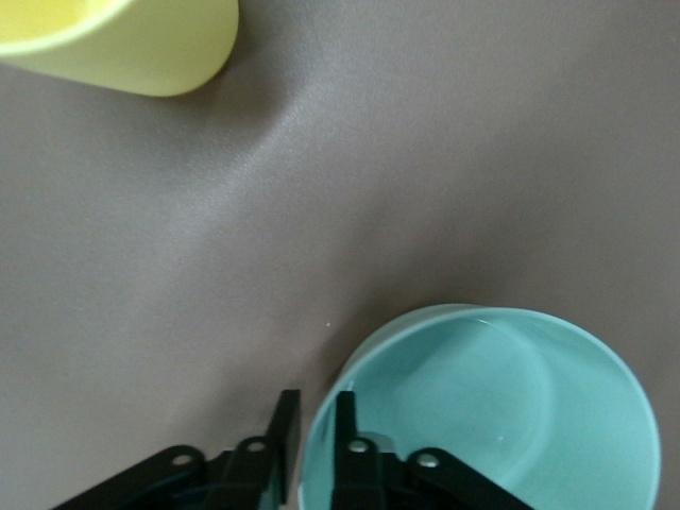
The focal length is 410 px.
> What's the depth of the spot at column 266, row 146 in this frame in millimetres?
151 mm
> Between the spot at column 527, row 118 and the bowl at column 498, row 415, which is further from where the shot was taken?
The bowl at column 498, row 415
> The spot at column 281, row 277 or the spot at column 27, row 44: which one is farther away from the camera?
The spot at column 281, row 277
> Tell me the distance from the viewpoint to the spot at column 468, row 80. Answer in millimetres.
149 mm
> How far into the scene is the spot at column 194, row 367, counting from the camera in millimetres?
166 mm
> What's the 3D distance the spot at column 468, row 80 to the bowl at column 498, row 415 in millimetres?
145 mm
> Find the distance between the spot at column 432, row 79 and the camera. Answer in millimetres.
149 mm
